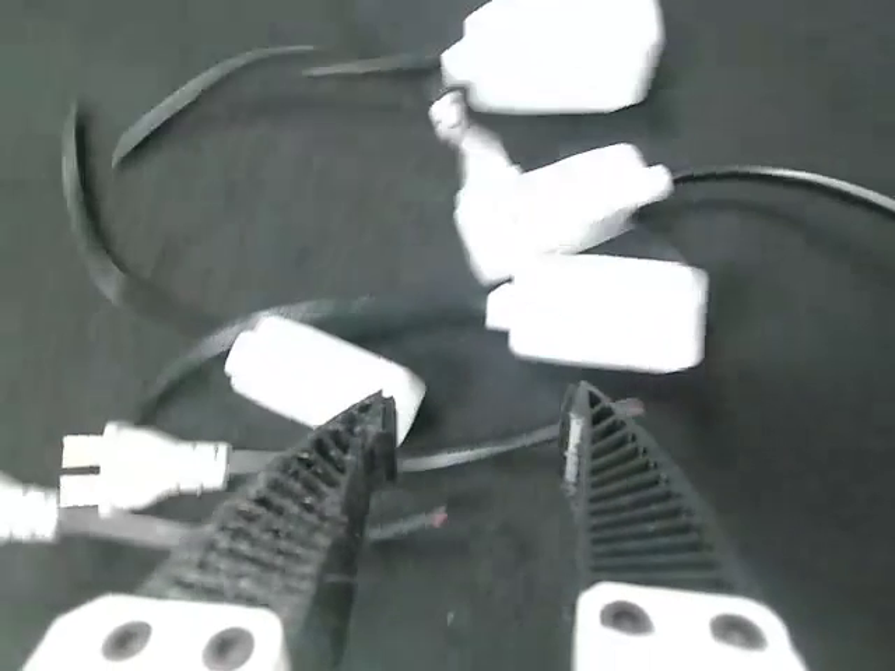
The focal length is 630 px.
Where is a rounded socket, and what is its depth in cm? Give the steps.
Pixel: (322, 371)
Opposite edges: (305, 425), (341, 339)
Size in pixels = √((341 - 305)² + (425 - 339)²) = 93 px
Real size ≈ 2.7 cm
Distance from the camera = focal length × real size / size in pixels = 630 × 2.7 / 93 = 18.3 cm
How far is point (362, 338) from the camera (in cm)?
20.3
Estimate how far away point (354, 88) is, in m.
0.217
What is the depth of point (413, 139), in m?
0.212
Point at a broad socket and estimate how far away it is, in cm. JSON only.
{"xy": [603, 312], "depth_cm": 17.3}
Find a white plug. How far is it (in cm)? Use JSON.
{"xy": [140, 462], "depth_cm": 20.1}
